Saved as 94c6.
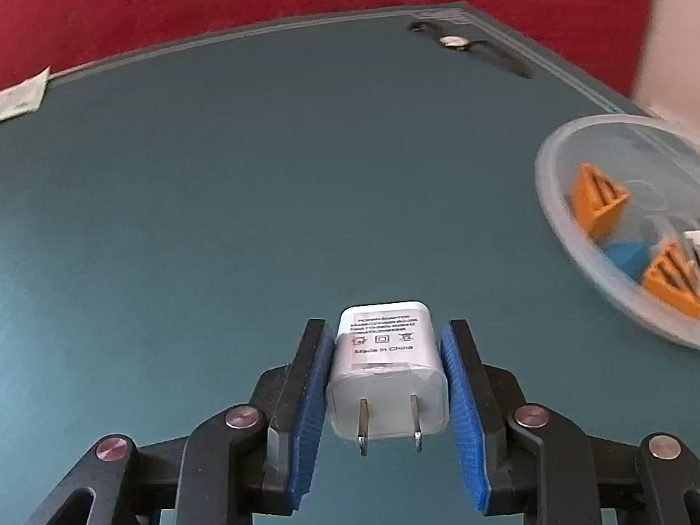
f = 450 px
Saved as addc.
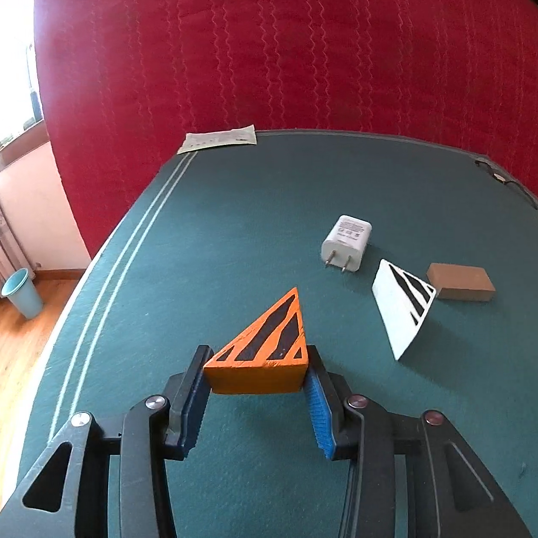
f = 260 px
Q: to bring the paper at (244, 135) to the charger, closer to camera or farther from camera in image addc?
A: closer
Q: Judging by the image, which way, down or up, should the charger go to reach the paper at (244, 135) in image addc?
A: up
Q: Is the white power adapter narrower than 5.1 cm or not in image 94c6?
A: yes
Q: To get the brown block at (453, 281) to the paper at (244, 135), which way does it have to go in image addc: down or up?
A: up
